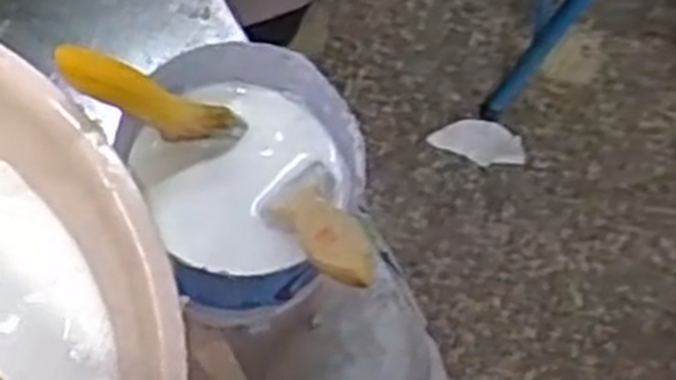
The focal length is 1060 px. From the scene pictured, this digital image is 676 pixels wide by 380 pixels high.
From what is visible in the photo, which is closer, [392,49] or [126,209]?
[126,209]

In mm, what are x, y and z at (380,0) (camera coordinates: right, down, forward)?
(53, -247, 1432)

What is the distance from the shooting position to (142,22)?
56.1 cm

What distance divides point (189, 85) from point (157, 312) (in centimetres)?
12.5

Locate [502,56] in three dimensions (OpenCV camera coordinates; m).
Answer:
(0.208, -0.170, 1.420)

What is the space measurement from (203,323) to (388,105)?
2.925 ft

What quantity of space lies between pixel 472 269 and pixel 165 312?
37.48 inches

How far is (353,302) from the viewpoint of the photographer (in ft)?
1.704

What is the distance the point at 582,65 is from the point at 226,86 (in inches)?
40.76

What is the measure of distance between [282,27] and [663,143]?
1.945 feet

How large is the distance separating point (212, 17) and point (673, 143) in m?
0.947

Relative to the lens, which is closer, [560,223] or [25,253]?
[25,253]

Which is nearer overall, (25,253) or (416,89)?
(25,253)

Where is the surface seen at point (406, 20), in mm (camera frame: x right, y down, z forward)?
(86, -219, 1420)

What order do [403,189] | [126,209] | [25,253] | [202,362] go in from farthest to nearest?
[403,189], [202,362], [25,253], [126,209]

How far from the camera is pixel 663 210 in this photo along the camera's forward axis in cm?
136.3

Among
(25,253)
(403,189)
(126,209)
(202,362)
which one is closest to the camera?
(126,209)

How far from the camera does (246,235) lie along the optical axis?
433 millimetres

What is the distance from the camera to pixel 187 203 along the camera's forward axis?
0.450 metres

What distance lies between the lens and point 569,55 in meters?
1.432

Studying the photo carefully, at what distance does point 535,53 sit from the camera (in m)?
1.235

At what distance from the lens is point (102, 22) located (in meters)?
0.561

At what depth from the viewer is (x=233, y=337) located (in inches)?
19.94
